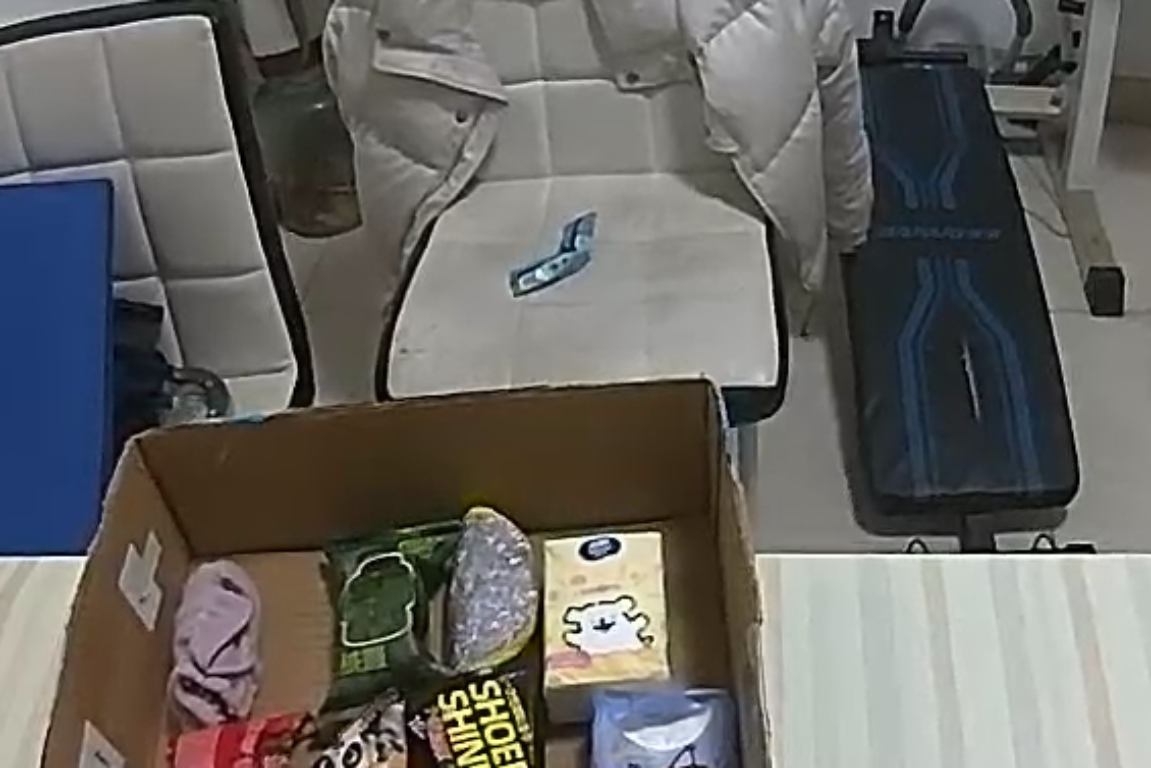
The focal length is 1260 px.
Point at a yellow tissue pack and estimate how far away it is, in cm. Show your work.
Location: (604, 614)
Edges: (545, 629), (667, 621)
Span in the image = √((667 − 545)² + (629 − 621)²) = 122 px
Real span ≈ 6.1 cm
Depth = focal length × real span ÷ span in the image = 1260 × 6.1 ÷ 122 = 63.0 cm
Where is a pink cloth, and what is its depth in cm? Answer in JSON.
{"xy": [216, 640], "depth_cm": 62.8}
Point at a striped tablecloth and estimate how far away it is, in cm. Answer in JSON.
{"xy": [966, 756], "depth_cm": 61.8}
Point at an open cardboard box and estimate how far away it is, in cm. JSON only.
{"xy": [88, 673], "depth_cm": 57.8}
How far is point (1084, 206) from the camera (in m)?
2.01
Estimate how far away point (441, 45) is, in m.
1.34
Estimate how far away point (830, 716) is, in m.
0.64
